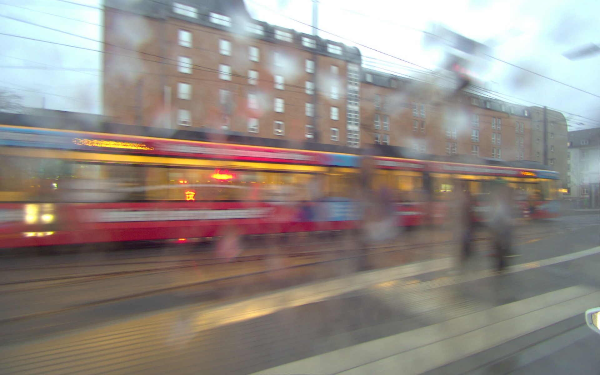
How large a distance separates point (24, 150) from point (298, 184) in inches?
283

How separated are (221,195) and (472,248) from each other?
6707 mm

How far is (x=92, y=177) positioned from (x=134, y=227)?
1581mm

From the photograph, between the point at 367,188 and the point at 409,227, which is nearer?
the point at 367,188

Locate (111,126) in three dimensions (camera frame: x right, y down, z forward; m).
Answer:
(-4.98, -1.58, 8.01)

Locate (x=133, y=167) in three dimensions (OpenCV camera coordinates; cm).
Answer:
(-449, -56, 819)

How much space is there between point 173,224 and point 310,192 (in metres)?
4.46

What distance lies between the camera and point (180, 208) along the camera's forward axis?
8.69 metres

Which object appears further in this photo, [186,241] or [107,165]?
[186,241]

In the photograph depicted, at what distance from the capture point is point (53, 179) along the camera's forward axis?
24.3 ft

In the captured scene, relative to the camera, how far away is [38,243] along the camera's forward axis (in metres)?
7.43

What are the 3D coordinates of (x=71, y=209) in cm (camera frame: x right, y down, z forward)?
(-564, 47, 750)

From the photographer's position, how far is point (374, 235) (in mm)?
12174

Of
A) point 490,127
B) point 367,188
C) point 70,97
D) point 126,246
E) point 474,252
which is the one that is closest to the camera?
point 474,252

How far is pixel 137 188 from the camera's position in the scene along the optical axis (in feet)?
26.9

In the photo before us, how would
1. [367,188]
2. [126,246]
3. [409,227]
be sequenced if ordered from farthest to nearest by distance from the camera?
[409,227]
[367,188]
[126,246]

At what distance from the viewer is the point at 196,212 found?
8.87 meters

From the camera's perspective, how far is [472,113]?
3.87m

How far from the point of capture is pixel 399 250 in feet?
40.8

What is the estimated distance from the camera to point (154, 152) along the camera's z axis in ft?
27.8

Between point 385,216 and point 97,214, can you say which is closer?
point 97,214

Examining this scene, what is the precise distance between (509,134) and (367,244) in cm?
6412

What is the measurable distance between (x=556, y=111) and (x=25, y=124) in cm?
8909
